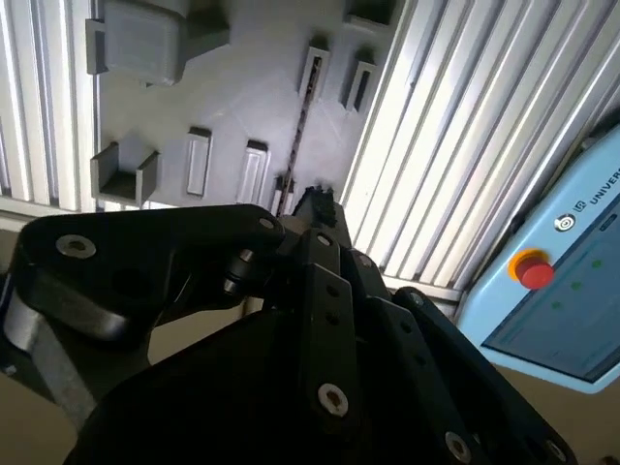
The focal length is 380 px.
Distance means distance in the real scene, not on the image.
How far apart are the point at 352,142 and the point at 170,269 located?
10.27 inches

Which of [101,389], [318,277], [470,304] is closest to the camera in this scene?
[101,389]

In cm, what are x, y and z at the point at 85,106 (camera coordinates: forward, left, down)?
(30.3, 17.8, -10.0)

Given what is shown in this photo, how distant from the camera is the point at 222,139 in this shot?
31.2 cm

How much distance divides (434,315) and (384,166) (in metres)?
0.240

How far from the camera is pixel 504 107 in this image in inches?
12.26

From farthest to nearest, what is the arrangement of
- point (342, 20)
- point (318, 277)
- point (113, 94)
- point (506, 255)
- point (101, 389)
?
point (506, 255), point (113, 94), point (342, 20), point (318, 277), point (101, 389)

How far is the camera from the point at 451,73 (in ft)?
0.976

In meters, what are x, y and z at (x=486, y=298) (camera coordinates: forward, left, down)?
(0.375, -0.175, 0.066)

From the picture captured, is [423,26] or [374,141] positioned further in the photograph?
[374,141]

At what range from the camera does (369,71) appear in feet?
0.886

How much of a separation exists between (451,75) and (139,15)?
0.236m

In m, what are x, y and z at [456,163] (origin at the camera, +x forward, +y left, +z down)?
(0.336, -0.130, -0.060)

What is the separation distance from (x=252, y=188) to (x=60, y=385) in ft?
0.896

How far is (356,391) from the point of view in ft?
0.222

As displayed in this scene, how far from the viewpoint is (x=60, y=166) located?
1.076 feet

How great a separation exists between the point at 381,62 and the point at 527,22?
111 millimetres

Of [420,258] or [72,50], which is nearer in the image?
[72,50]

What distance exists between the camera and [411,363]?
0.079 meters

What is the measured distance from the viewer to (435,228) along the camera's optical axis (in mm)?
370

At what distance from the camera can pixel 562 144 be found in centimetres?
32.8

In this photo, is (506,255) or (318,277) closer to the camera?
(318,277)

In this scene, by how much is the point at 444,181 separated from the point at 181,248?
30.4cm
